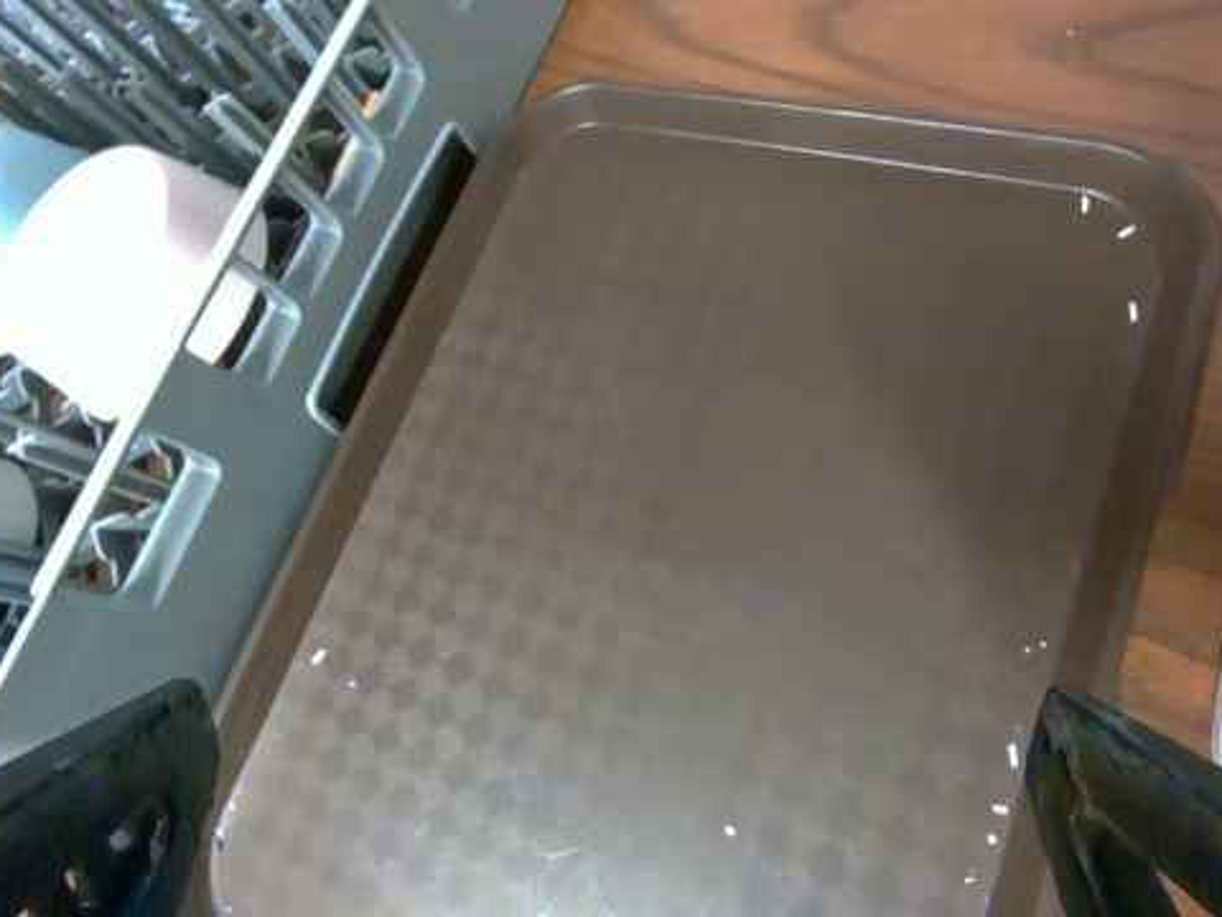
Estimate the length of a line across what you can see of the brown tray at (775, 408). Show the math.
Real size ≈ 30.9 cm
Edges: (327, 487), (1137, 581)
Size in pixels = √((1137 - 327)² + (581 - 487)²) = 815 px
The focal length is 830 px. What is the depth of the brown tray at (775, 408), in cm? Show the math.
Depth = focal length × real size / size in pixels = 830 × 30.9 / 815 = 31.5 cm
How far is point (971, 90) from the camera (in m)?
0.34
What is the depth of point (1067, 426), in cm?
28.3
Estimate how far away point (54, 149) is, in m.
0.39
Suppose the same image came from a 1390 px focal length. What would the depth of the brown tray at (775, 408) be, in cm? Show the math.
Depth = focal length × real size / size in pixels = 1390 × 30.9 / 815 = 52.7 cm
